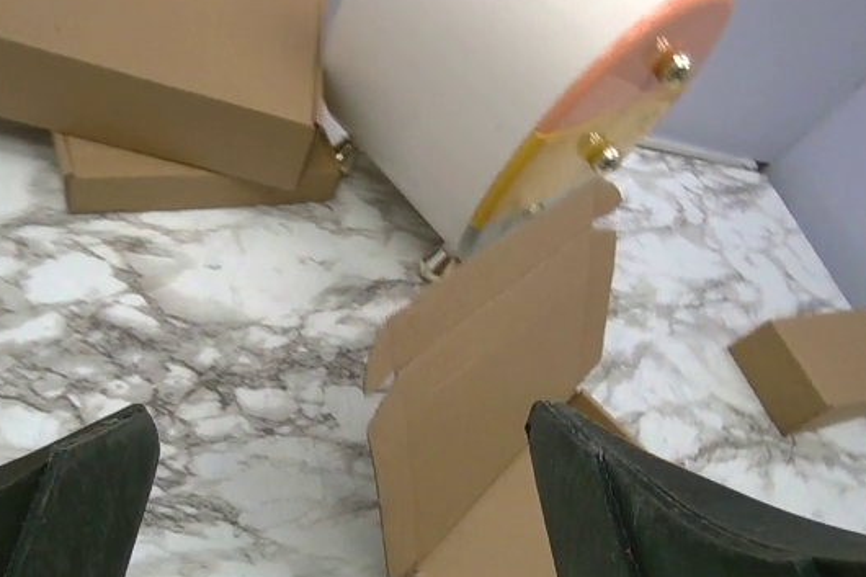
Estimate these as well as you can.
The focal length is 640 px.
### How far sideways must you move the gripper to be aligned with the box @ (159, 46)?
12.7 cm to the left

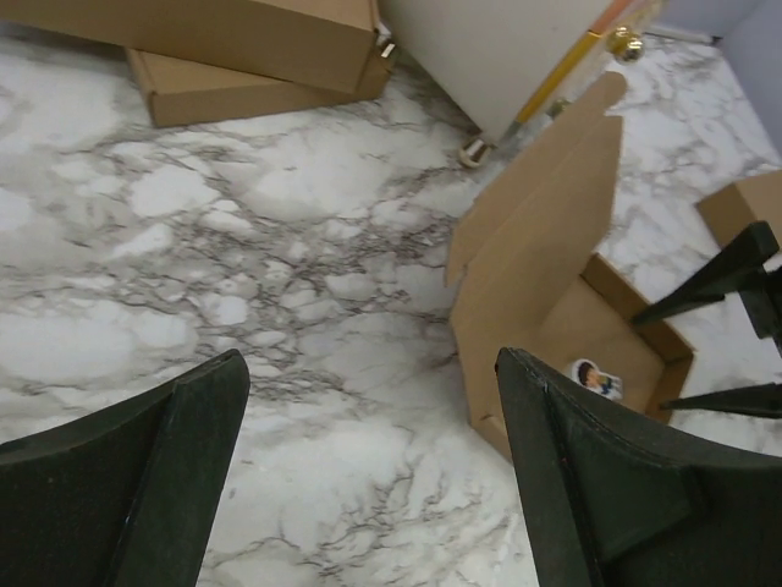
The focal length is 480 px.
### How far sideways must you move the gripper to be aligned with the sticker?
16.7 cm to the right

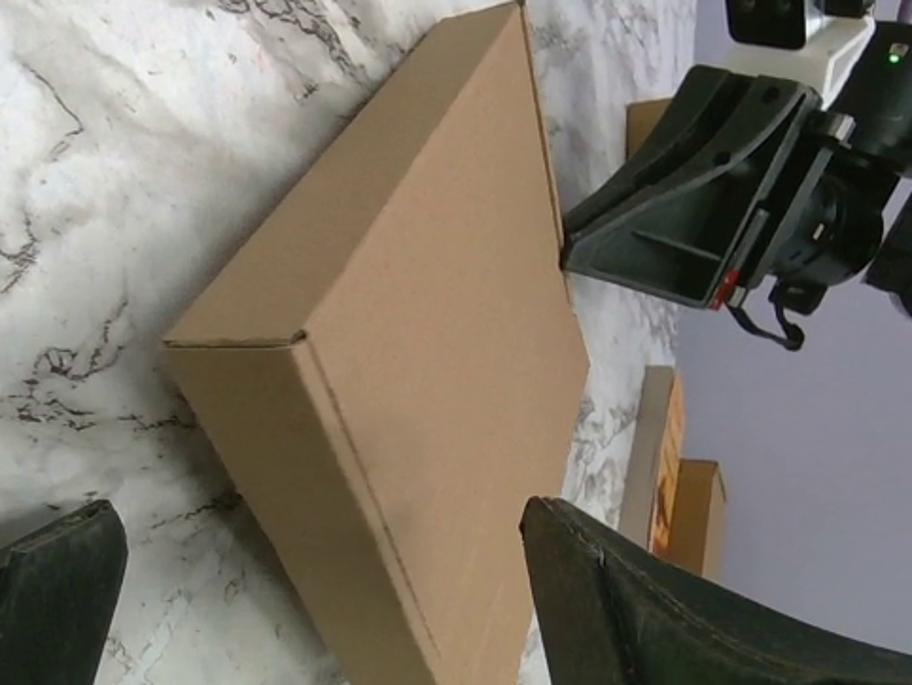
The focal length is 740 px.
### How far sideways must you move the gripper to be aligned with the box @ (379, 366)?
1.2 cm to the right

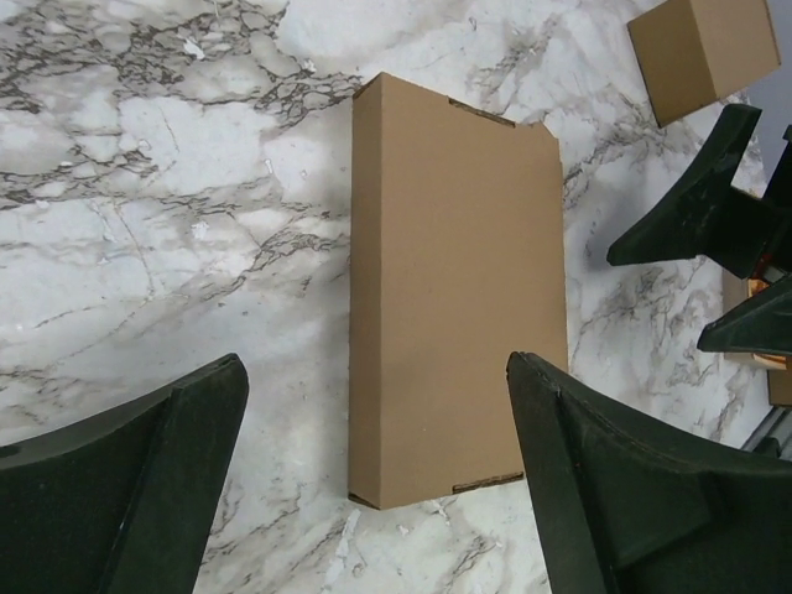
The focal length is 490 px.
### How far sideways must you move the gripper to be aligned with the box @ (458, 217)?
3.7 cm to the right

